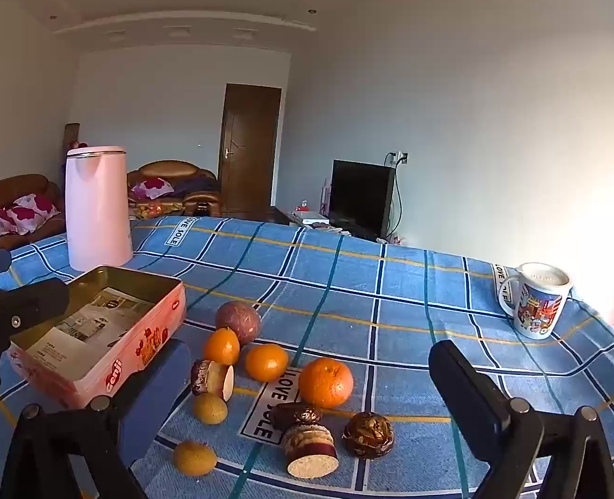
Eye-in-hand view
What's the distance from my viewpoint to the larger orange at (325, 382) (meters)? 0.213
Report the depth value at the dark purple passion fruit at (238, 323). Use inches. 10.6
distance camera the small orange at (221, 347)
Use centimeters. 24.5
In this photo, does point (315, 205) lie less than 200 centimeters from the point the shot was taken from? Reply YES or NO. NO
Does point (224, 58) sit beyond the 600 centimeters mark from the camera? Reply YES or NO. NO
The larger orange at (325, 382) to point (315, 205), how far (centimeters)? 294.8
